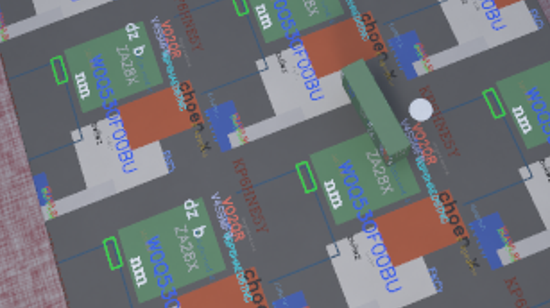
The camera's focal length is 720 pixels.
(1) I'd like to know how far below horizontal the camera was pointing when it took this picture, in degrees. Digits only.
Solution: 77
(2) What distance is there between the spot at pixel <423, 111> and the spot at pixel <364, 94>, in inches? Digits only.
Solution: 3
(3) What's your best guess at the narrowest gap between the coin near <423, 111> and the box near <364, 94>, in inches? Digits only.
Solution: 1
